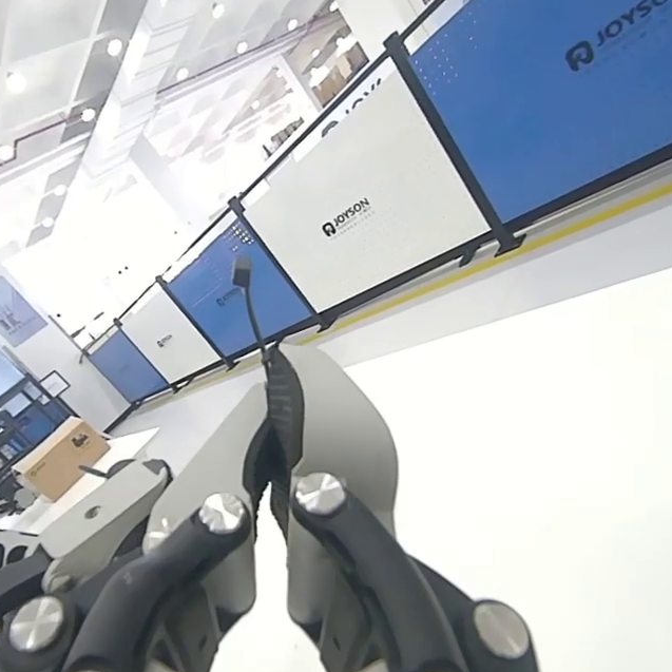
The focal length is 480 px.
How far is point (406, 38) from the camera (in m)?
1.940
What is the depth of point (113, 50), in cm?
622.3
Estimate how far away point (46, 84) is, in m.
5.922
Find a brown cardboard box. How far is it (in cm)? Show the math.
Position in the image: (50, 469)
Edge pixels: (32, 486), (92, 429)
Apparent size = sqrt((92 - 32)**2 + (486 - 429)**2) = 83 px
Real size ~ 26.1 cm
Distance from the camera = focal length * real size / apparent size = 480 * 26.1 / 83 = 150.9 cm
